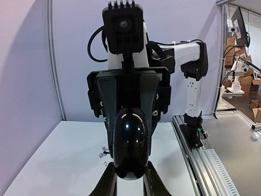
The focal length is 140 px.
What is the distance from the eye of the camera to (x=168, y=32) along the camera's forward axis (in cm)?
68.2

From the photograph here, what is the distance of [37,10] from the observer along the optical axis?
53.6cm

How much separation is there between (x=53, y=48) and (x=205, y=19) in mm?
923

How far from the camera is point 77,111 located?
0.88m

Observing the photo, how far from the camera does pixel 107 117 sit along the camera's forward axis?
0.12 meters

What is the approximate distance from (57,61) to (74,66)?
0.12 m

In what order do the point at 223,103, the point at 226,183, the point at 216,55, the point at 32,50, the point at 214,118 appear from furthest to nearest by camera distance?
the point at 223,103 → the point at 214,118 → the point at 216,55 → the point at 32,50 → the point at 226,183

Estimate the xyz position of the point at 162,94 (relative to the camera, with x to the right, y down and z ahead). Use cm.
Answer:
(4.3, -0.2, 17.3)

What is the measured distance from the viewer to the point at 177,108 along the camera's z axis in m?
0.85

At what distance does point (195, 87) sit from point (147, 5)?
0.50m

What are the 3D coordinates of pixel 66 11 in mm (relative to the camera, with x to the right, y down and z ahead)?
(-368, -496, 654)

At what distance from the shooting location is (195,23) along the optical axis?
650mm

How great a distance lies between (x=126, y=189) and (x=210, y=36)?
0.87 meters

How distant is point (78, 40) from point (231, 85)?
4.994 ft

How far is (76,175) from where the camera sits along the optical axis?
17.64 inches

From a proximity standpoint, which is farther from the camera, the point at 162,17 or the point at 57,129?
the point at 57,129

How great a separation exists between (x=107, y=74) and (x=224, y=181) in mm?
551

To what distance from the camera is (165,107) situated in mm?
182

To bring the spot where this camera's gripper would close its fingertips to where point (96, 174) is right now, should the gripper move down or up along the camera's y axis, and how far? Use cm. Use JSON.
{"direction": "down", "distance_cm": 24.6}

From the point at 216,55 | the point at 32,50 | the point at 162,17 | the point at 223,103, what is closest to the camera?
the point at 32,50

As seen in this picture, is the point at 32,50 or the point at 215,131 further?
the point at 215,131

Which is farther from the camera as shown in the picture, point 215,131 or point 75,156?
point 215,131

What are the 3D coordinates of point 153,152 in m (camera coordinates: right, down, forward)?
(0.108, 0.249, 0.571)

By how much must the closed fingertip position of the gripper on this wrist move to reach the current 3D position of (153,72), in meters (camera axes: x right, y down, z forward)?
(0.025, -0.078, 0.056)

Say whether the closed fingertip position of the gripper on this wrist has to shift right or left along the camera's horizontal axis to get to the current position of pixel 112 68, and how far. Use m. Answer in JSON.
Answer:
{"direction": "left", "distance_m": 0.022}

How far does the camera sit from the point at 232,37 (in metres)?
0.63

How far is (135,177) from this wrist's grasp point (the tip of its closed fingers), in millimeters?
14
